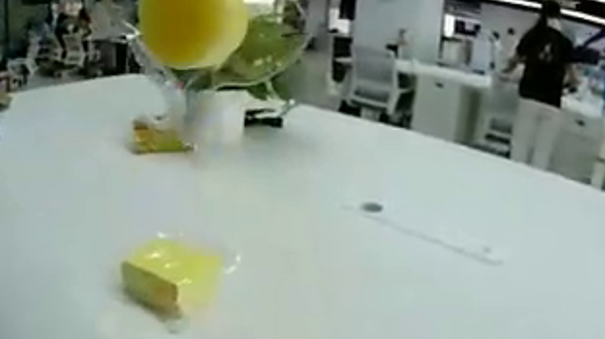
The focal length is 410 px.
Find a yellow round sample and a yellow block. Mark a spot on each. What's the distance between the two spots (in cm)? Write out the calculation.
Yellow round sample: at (194, 16), depth: about 24.6 cm
Yellow block: at (173, 277), depth: about 40.3 cm
Offset in the image plane: about 20.8 cm
Depth offset = 40.3 - 24.6 = 15.7 cm
Straight-line distance = sqrt(offset in the image plane^2 + depth offset^2) = sqrt(20.8^2 + 15.7^2) = 26.1 cm
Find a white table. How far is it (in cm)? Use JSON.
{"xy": [503, 326], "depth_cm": 38.5}
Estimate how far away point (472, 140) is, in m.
3.088
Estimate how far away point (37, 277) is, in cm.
44.5
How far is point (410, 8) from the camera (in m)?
4.959
